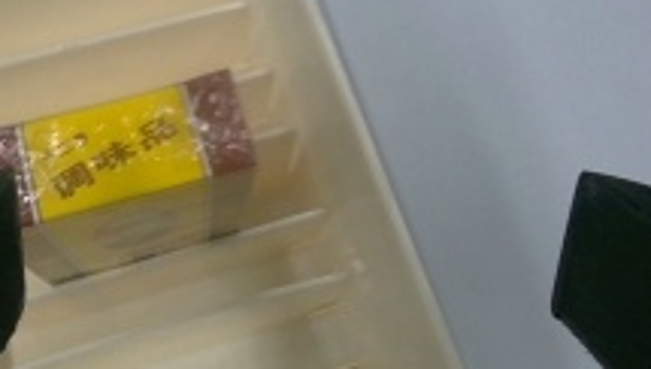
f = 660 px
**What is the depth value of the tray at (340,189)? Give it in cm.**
~19.7 cm

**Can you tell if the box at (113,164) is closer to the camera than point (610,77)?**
Yep

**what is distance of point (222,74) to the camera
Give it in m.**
~0.141 m

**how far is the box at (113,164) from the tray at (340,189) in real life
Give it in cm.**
~8.2 cm

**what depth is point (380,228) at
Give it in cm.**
~18.2 cm

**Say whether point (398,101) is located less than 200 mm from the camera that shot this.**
Nope

